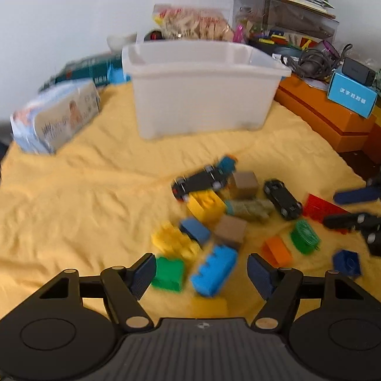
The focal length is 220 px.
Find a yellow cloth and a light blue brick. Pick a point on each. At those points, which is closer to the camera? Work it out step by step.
Yellow cloth: pixel (84, 211), depth ≈ 24.5 cm
Light blue brick: pixel (215, 273), depth ≈ 19.2 cm
Comparison: 19.2 < 24.5
Answer: light blue brick
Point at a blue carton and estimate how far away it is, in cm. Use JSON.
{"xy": [351, 95], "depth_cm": 31.1}
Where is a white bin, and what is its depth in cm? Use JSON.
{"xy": [202, 88], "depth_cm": 29.5}
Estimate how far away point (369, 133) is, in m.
0.389
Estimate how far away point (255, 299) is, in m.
0.197
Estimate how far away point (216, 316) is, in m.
0.176
